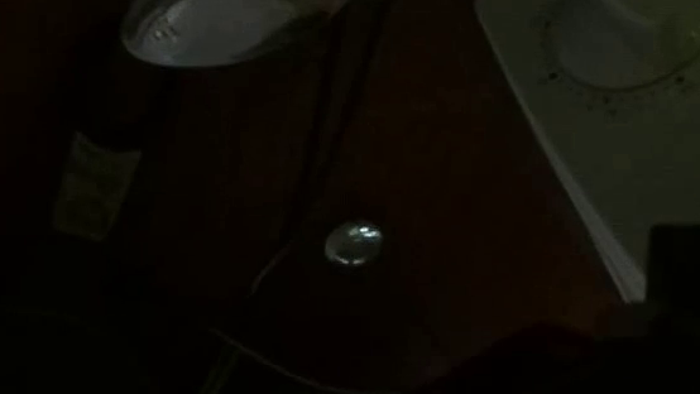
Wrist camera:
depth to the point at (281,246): 0.323 metres
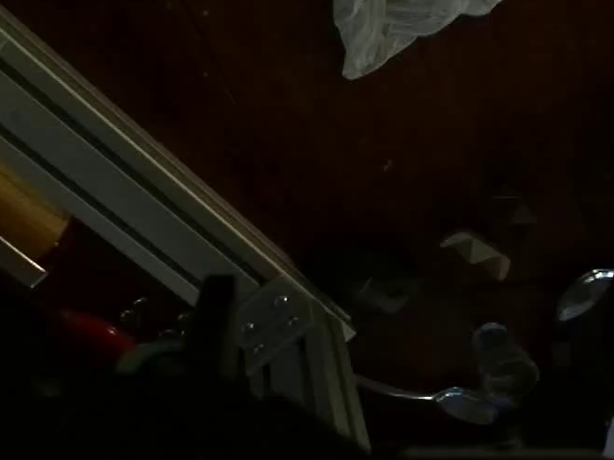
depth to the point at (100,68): 0.512 metres
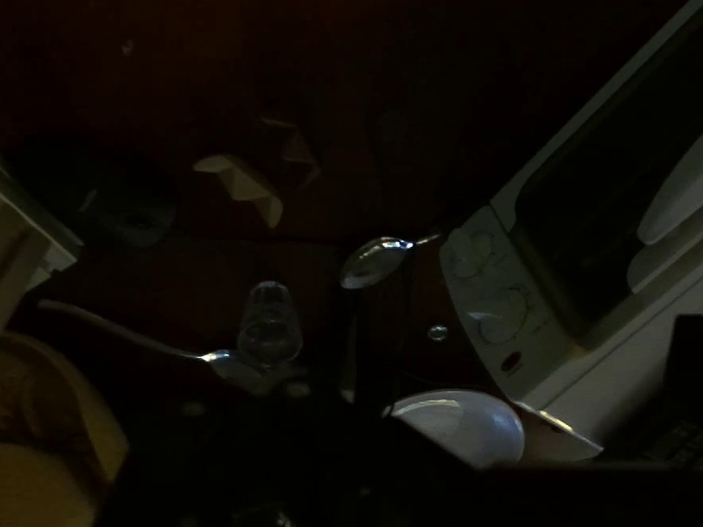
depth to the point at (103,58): 0.405 metres
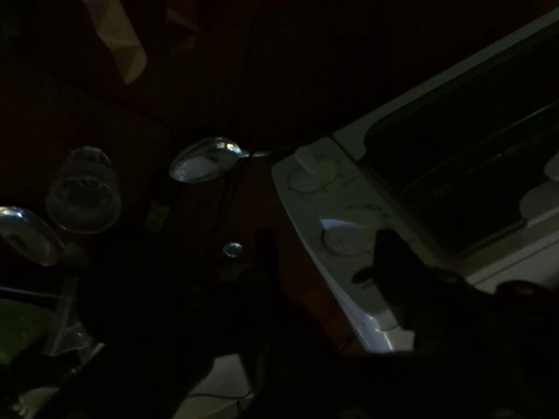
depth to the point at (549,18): 0.382 metres
